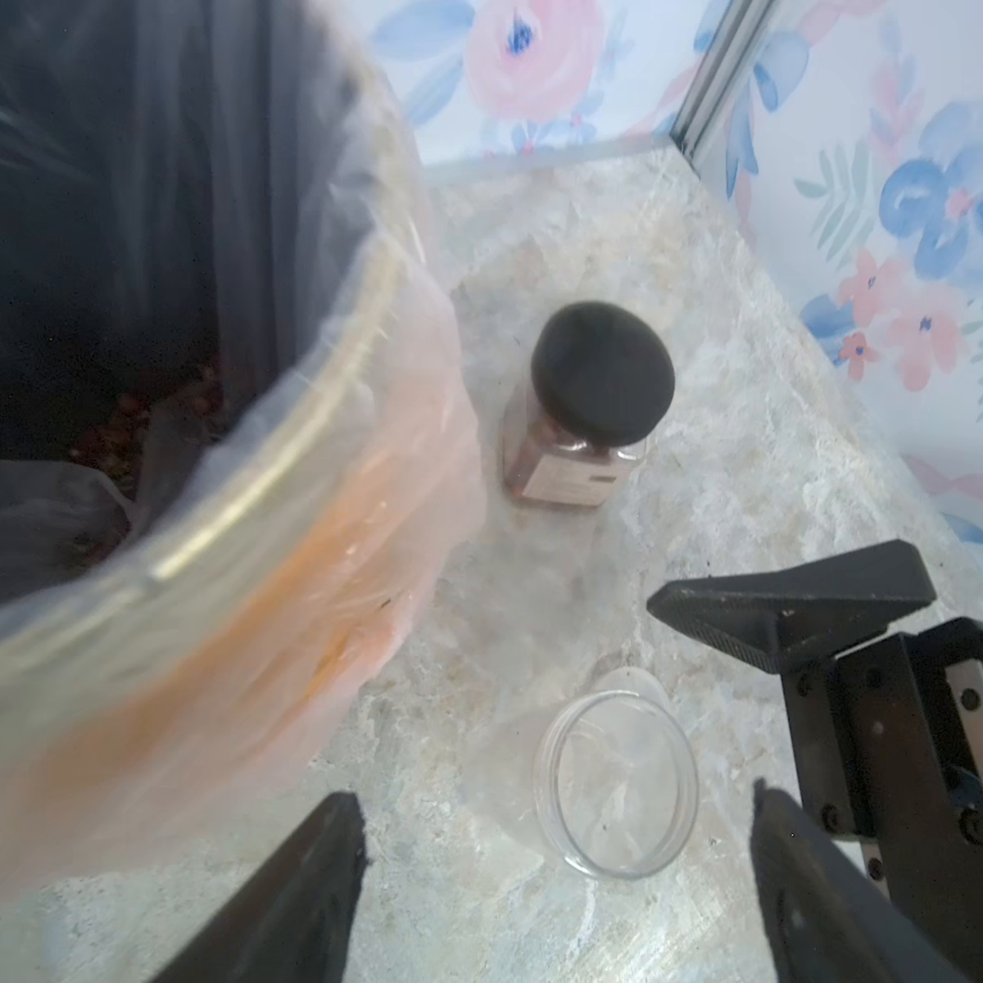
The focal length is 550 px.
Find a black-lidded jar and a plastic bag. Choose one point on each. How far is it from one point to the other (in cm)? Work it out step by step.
Black-lidded jar: at (590, 400), depth ≈ 30.3 cm
Plastic bag: at (98, 714), depth ≈ 8.8 cm
Difference across the image ≈ 12.3 cm
Depth difference = 30.3 − 8.8 = 21.5 cm
Distance = √(difference across the image² + depth difference²) = √(12.3² + 21.5²) = 24.8 cm
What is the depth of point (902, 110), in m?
0.485
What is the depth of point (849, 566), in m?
0.173
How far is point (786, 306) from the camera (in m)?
0.564
